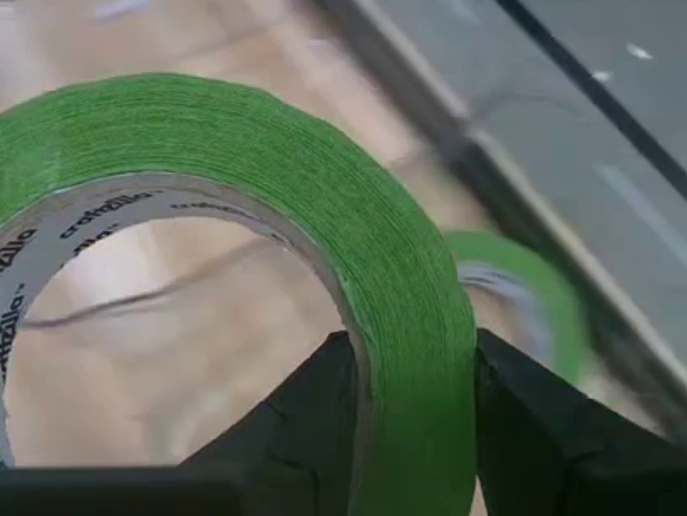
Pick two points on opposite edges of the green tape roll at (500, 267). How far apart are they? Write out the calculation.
True size ≈ 9.9 cm
Edge pixels: (470, 231), (587, 363)
Apparent size = sqrt((587 - 470)^2 + (363 - 231)^2) = 176 px
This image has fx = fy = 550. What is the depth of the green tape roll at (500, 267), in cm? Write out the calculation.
Distance from the camera = focal length * true size / apparent size = 550 * 9.9 / 176 = 30.9 cm
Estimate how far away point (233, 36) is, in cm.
37.6
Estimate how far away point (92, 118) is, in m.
0.102
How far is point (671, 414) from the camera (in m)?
0.297
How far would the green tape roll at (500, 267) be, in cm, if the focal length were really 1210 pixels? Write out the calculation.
Distance from the camera = focal length * true size / apparent size = 1210 * 9.9 / 176 = 68.1 cm
